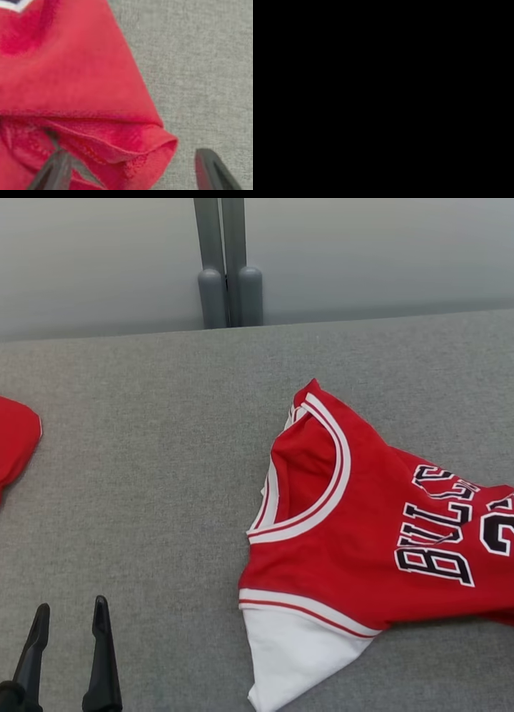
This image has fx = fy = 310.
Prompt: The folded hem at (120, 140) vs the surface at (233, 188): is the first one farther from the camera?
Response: yes

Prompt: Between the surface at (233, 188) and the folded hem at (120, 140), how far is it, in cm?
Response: approximately 5.8 centimeters

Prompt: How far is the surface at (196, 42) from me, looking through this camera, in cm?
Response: approximately 18.9 centimeters

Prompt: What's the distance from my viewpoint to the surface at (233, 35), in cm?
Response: approximately 19.7 centimeters

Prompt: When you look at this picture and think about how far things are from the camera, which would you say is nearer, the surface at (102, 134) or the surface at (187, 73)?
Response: the surface at (102, 134)

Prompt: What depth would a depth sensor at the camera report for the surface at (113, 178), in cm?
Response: approximately 13.8 centimeters

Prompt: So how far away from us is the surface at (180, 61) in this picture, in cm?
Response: approximately 18.2 centimeters

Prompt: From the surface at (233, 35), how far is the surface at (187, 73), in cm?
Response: approximately 4.3 centimeters

